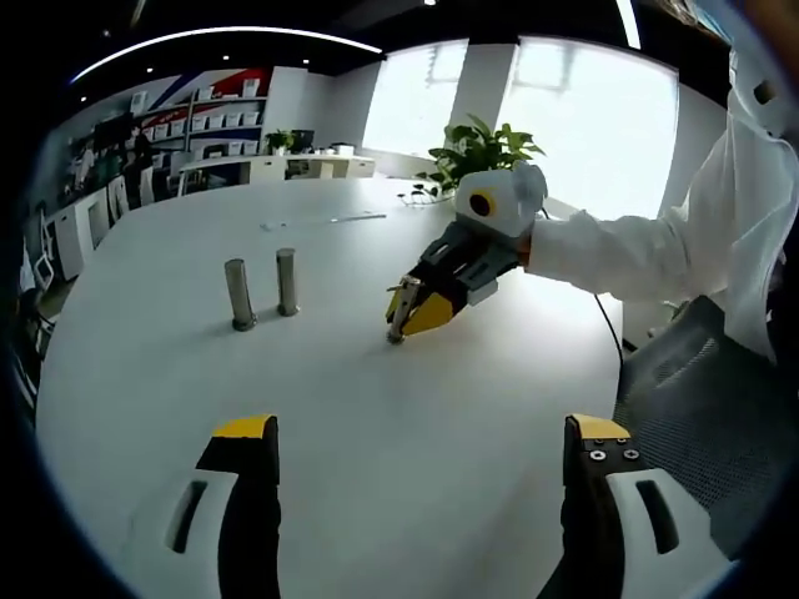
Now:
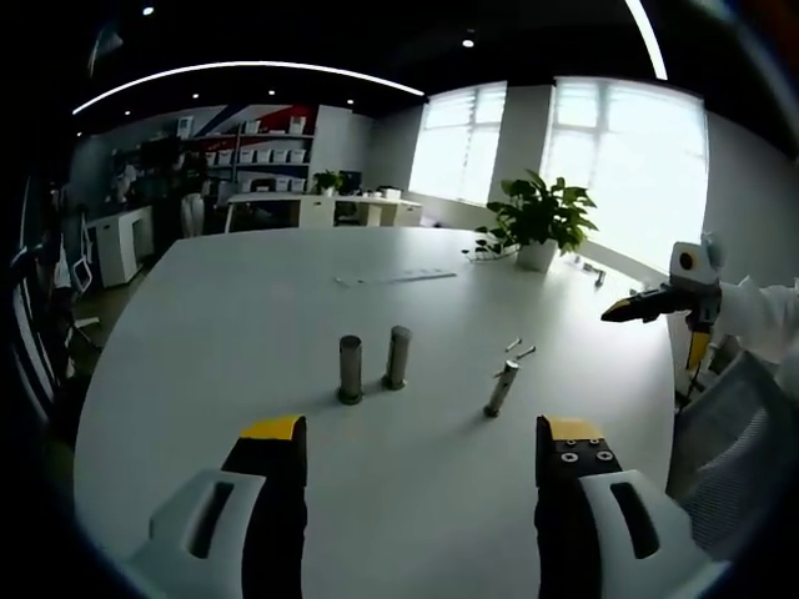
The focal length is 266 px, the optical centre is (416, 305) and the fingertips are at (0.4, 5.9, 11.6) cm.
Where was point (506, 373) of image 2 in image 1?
[403, 290]
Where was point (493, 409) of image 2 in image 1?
[397, 336]
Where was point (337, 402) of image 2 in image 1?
[232, 329]
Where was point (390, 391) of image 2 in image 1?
[283, 317]
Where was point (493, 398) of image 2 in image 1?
[391, 318]
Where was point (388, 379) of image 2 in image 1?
[281, 306]
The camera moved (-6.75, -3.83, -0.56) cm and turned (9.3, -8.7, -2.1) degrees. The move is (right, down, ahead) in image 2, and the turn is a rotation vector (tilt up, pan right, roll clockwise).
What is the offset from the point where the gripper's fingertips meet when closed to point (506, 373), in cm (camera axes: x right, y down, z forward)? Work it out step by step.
Same point in image 1: (403, 290)
Lens distortion: too large to triangulate
Depth ≈ 22.2 cm
Right of the camera ≈ 8.0 cm
Down from the camera ≈ 6.1 cm
Offset = (right, down, depth) - fingertips = (8.0, 6.1, 22.2) - (0.4, 5.9, 11.6) = (7.6, 0.2, 10.6) cm
Would the fingertips close on that exact spot? no
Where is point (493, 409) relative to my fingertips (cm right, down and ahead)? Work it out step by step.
Same point in image 1: (397, 336)
Lens distortion: too large to triangulate
Depth ≈ 24.1 cm
Right of the camera ≈ 7.7 cm
Down from the camera ≈ 10.4 cm
Offset = (right, down, depth) - fingertips = (7.7, 10.4, 24.1) - (0.4, 5.9, 11.6) = (7.3, 4.5, 12.5) cm
Would the fingertips close on that exact spot? no
